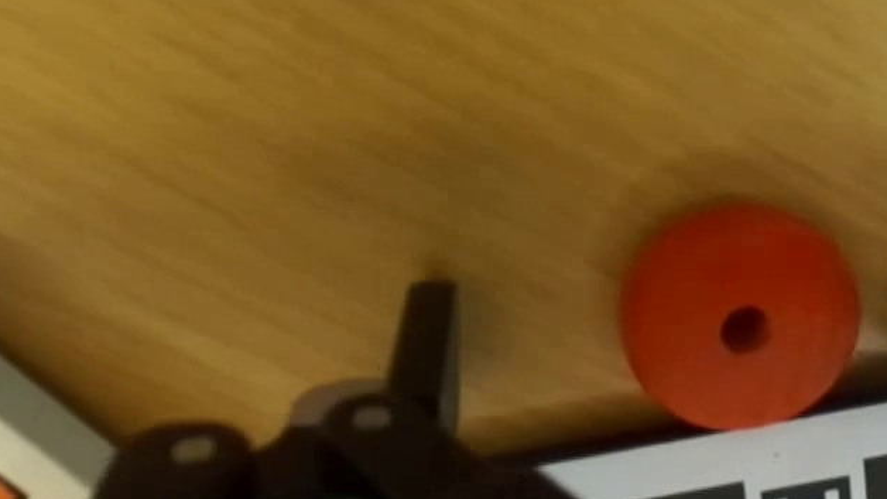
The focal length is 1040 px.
For my lab report, what is the width of the orange disc?
Around 36 millimeters.
